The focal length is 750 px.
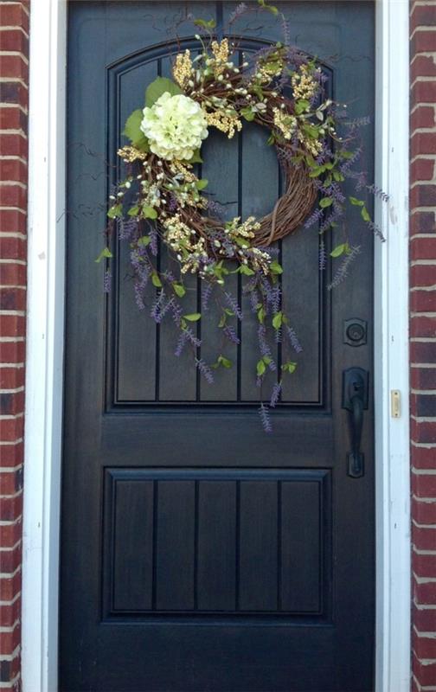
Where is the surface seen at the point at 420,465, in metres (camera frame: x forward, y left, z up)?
(2.39, -0.65, -0.38)

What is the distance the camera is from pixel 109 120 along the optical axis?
8.80 ft

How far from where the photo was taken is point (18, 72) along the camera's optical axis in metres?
2.43

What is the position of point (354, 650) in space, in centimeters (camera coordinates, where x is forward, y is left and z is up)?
(263, -48, -107)

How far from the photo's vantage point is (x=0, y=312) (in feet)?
7.94

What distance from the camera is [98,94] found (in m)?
2.69

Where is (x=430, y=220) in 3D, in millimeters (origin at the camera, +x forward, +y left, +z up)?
(2402, -681, 404)

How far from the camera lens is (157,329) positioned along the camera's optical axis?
8.77ft

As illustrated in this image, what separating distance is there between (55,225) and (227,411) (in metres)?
0.88

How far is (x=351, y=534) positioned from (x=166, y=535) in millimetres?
654

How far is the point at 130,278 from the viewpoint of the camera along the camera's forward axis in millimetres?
2668

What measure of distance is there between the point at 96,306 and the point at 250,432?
0.71 metres

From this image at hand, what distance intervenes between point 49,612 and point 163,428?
0.72m

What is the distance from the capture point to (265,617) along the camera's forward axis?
2.65 m

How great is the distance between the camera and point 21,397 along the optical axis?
8.05 ft

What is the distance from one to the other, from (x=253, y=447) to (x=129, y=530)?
531 mm

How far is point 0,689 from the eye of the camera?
2.37 meters

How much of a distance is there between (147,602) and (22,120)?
1.70m
